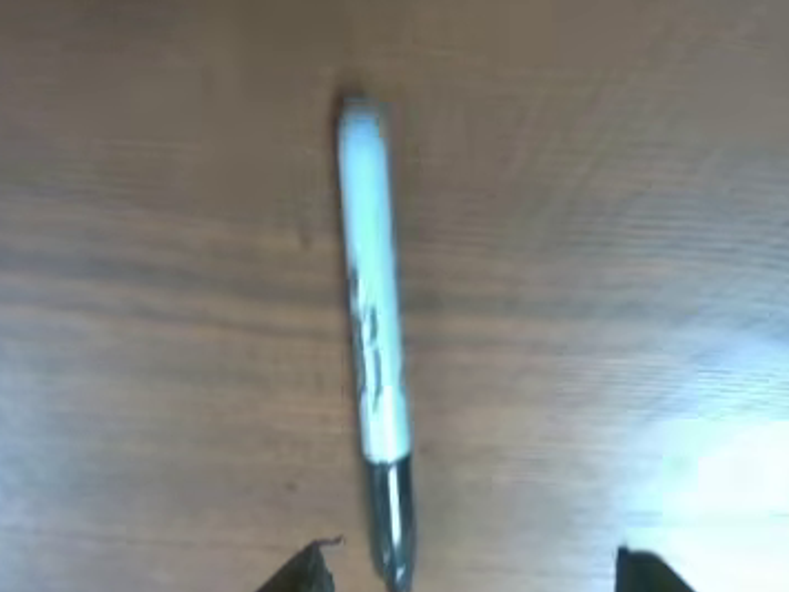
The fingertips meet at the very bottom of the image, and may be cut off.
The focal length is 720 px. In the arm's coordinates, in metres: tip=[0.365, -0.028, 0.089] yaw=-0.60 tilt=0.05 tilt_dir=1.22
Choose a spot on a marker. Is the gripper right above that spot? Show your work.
Marker: at (364, 178)
Going straight down, the gripper lands at: (485, 314)
Error right in the image ≈ -0.028 m
Error up in the image ≈ 0.037 m
Image right, in the arm's axes = (cos(yaw), sin(yaw)) = (cos(-0.60), sin(-0.60)) = (0.825, -0.565)
Image up, in the arm's axes = (-sin(yaw), cos(yaw)) = (0.565, 0.825)
Move = error right · image right + error up · image up = -0.028 · (0.825, -0.565) + 0.037 · (0.565, 0.825) = (-0.002, 0.046) m
Target = tip + move = (0.365, -0.028) + (-0.002, 0.046) = (0.363, 0.018) m
Length of the move = √((-0.002)² + 0.046²) = 0.046 m
Lined up (within 0.02 m)? 0.046 ≥ 0.02, so no
